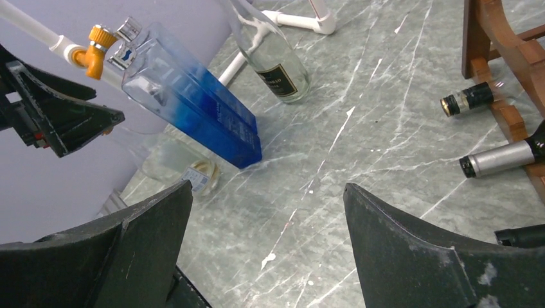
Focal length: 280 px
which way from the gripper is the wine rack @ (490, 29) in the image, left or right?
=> Right.
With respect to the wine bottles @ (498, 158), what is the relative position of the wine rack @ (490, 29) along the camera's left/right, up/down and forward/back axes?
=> Left 0.9 inches, then up 5.7 inches, then back 0.7 inches.
